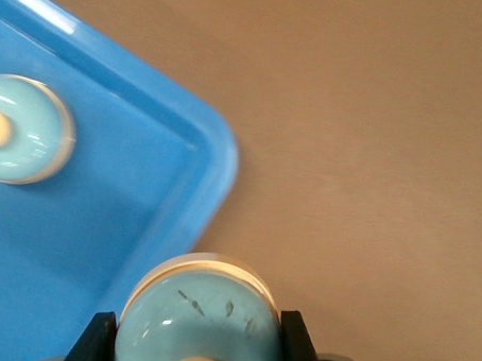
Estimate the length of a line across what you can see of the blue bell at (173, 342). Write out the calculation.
True size ≈ 5.3 cm
Edge pixels: (115, 342), (280, 342)
Size in pixels = 280 − 115 = 165 px
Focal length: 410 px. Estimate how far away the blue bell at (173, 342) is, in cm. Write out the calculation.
Depth = focal length × true size ÷ size in pixels = 410 × 5.3 ÷ 165 = 13.2 cm
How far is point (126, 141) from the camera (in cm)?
25.8
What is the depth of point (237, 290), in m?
0.133
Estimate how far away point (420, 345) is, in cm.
28.7
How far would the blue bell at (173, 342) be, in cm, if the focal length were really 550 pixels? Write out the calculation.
Depth = focal length × true size ÷ size in pixels = 550 × 5.3 ÷ 165 = 17.7 cm
